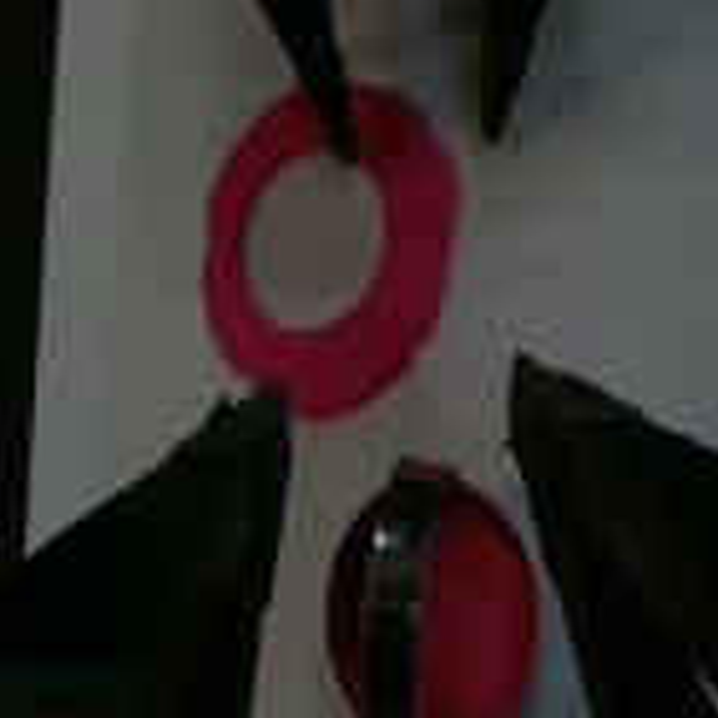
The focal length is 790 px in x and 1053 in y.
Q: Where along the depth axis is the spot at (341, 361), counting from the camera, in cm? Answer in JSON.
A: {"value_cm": 24.3}
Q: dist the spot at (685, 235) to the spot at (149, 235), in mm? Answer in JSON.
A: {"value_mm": 175}
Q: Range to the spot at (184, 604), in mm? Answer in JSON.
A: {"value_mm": 83}
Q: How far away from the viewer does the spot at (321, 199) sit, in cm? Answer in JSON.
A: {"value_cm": 26.1}
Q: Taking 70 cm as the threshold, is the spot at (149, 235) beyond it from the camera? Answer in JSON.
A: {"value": false}
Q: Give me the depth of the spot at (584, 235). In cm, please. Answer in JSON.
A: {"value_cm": 23.2}
